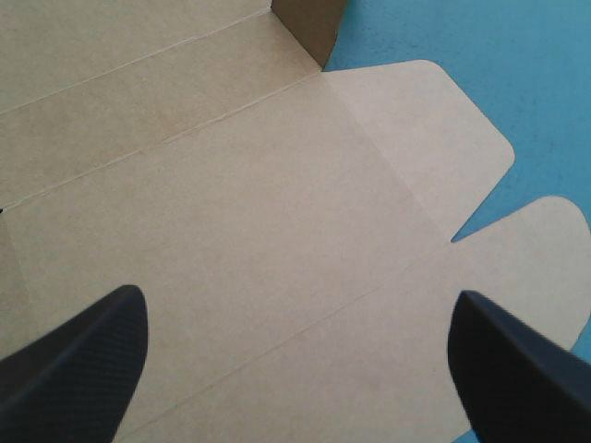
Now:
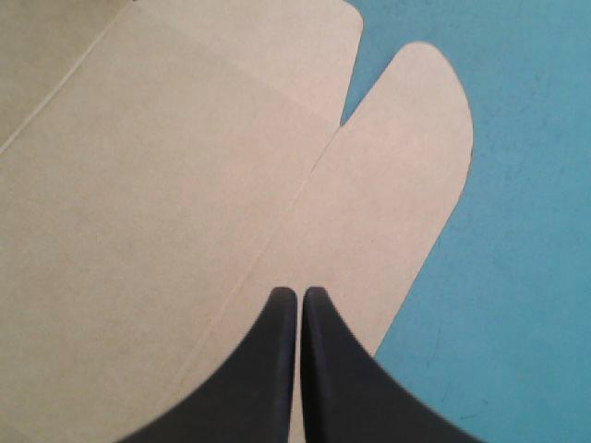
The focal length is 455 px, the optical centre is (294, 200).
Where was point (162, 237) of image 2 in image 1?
[182, 249]
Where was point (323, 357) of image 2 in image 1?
on the gripper
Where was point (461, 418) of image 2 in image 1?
hidden
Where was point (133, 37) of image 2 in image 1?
[160, 88]
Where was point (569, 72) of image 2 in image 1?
[555, 90]
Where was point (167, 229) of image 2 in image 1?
[187, 242]
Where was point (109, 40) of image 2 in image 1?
[140, 91]
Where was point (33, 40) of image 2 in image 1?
[77, 95]
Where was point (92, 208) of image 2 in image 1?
[120, 226]
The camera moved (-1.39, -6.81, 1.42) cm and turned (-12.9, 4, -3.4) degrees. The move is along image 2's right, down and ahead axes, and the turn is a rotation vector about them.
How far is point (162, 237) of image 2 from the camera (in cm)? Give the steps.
Same point in image 1: (182, 249)
Lens distortion: small
Corrected for the turn = (182, 249) rotated by (12.9, -4, 3.4) degrees = (147, 138)
Parallax in y = 138 - 237 = -99 px
Pixels from centre = 138 - 200 = -62 px
Depth = (focal length * move down - pixels from centre * move ahead) / parallax = (455 * (-6.81) - (-62) * 1.42) / (-99) = (-3098.55 - (-88.04)) / (-99) = -3010.51 / (-99) = 30.4 cm
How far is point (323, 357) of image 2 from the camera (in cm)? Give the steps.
Same point in image 1: it moves with the camera, so can't triangulate
Depth ≈ 8.4 cm
